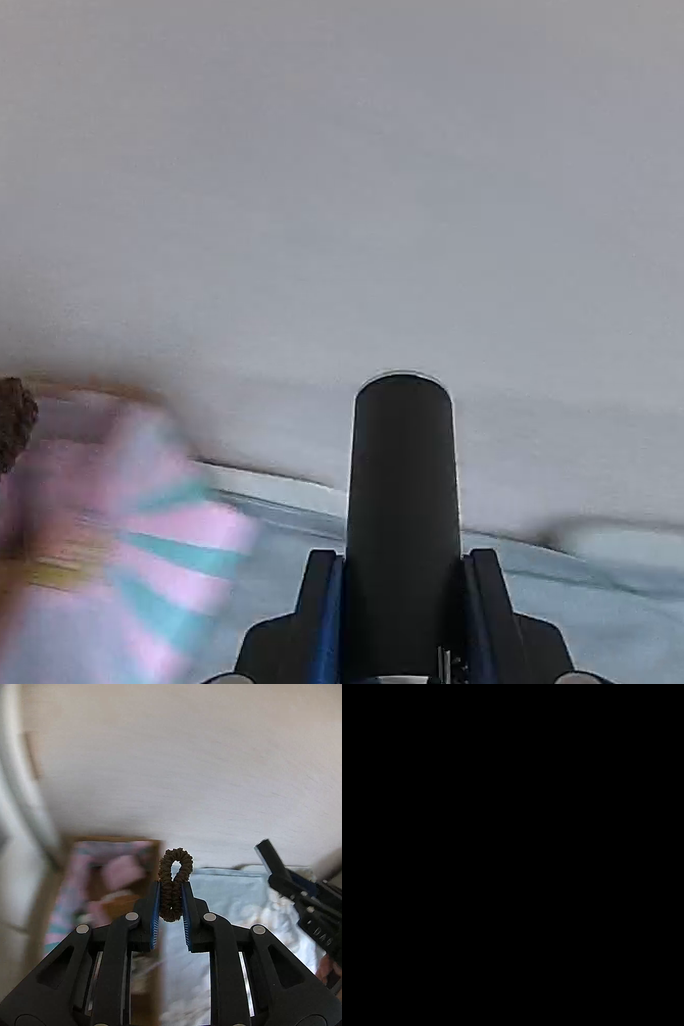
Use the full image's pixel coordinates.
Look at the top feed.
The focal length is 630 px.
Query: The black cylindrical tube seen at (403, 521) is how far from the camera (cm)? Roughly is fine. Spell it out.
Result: Twelve centimetres.
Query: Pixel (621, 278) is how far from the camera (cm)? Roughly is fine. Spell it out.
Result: Nineteen centimetres.
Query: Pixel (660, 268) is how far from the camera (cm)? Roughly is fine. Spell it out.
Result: Eighteen centimetres.
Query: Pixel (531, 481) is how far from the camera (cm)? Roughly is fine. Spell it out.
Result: Twenty-six centimetres.
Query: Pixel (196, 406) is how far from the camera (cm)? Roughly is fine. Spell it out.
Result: Thirty-two centimetres.
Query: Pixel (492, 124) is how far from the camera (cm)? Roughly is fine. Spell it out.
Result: Seventeen centimetres.
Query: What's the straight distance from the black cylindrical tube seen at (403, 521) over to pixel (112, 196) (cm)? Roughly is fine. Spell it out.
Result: Twenty centimetres.
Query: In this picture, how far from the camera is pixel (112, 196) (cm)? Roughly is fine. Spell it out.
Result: Twenty-five centimetres.
